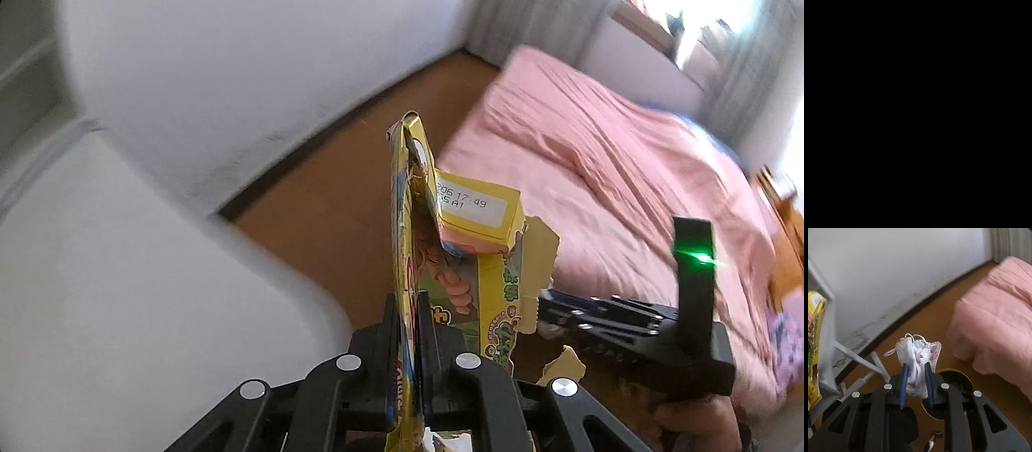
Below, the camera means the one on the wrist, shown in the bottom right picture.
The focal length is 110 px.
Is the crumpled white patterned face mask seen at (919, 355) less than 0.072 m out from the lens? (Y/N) N
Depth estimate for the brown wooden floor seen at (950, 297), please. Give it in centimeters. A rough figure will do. Looks like 104 cm.
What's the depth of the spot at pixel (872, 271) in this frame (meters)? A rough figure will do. 0.54 m from the camera.
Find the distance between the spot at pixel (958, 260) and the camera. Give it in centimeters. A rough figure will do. Its depth is about 93 cm.
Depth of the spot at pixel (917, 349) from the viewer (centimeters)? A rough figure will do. It's roughly 13 cm from the lens.
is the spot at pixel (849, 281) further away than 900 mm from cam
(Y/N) N
